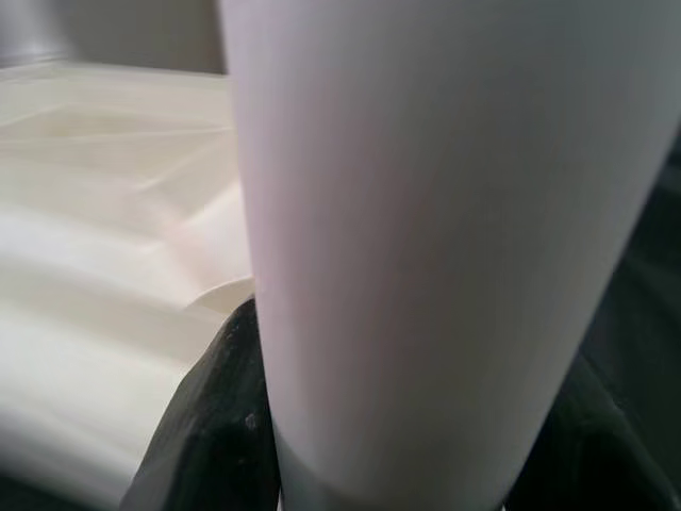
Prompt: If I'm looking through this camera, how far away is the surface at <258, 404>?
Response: About 5.9 cm.

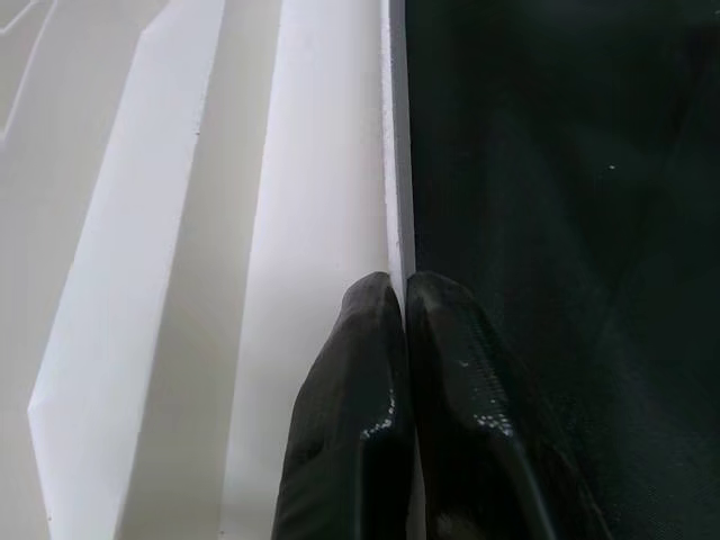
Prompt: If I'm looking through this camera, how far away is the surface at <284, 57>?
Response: About 20.6 cm.

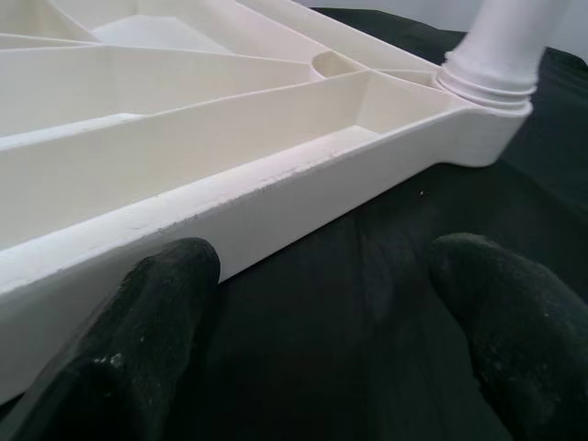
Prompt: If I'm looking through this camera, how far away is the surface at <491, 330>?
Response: About 7.4 cm.

